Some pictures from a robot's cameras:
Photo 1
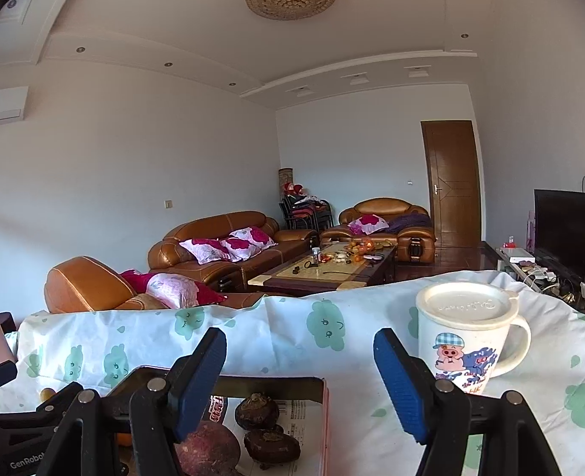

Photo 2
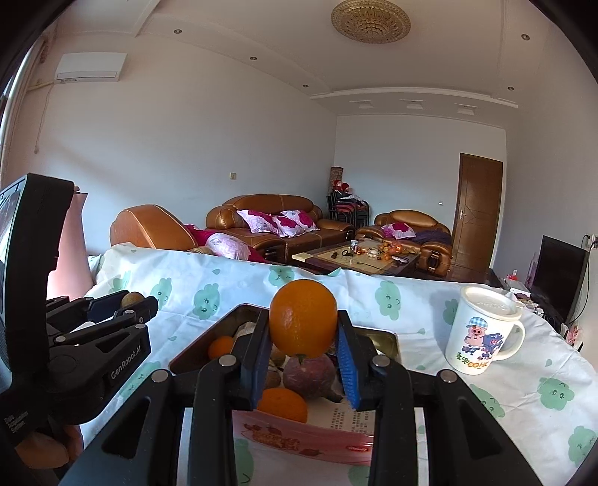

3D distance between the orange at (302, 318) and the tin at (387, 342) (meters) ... 0.20
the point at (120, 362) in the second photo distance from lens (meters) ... 0.08
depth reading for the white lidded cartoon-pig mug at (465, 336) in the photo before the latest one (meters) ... 0.15
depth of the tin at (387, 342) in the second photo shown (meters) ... 0.25
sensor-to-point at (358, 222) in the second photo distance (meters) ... 4.11
